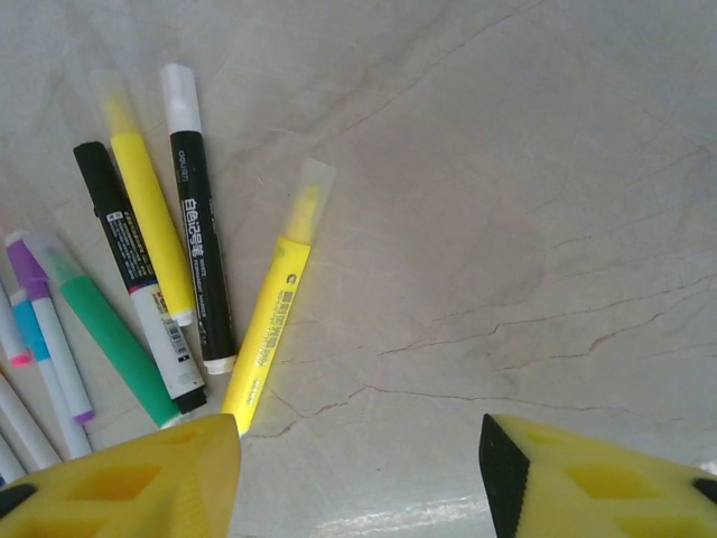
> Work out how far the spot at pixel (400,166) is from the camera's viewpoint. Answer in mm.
184 mm
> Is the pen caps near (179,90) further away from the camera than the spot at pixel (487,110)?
yes
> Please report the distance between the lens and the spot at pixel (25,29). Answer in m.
0.248 m
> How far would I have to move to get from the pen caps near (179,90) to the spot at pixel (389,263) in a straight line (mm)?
127 mm
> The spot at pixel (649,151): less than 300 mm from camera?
yes
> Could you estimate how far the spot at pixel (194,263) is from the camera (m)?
0.201 m
